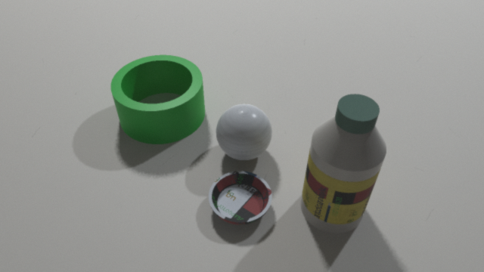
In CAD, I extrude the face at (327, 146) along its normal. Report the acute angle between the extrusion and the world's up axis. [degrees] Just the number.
57
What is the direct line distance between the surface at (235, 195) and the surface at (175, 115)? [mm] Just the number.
103
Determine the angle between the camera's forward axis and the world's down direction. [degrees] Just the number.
45
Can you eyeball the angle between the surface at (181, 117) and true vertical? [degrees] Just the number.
0
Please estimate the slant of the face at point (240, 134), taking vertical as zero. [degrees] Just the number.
40
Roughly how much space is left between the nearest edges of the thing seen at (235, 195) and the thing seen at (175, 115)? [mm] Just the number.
78
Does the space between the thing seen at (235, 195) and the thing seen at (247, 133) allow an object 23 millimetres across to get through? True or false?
False.
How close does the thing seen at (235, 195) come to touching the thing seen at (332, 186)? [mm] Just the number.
28
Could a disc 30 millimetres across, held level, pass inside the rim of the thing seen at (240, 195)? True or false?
True.
